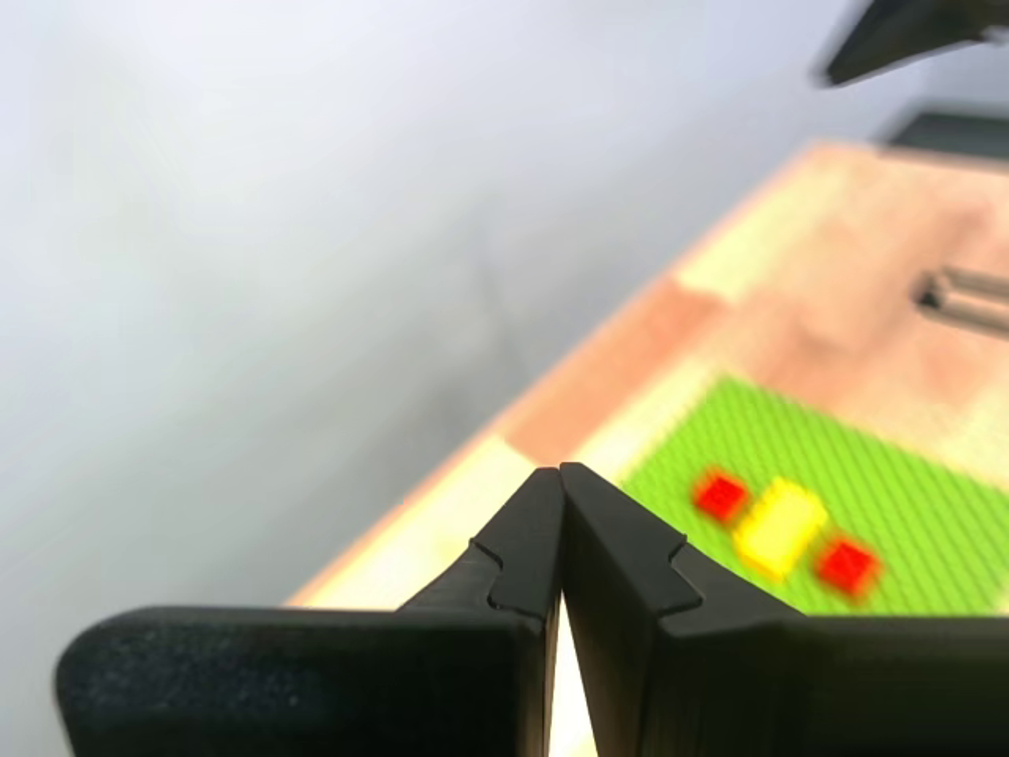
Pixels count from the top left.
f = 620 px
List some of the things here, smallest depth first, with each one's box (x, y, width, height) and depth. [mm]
- red block: [817, 538, 66, 61], 411 mm
- green baseplate: [620, 378, 389, 237], 428 mm
- yellow block: [733, 478, 95, 102], 451 mm
- red block: [694, 470, 53, 54], 474 mm

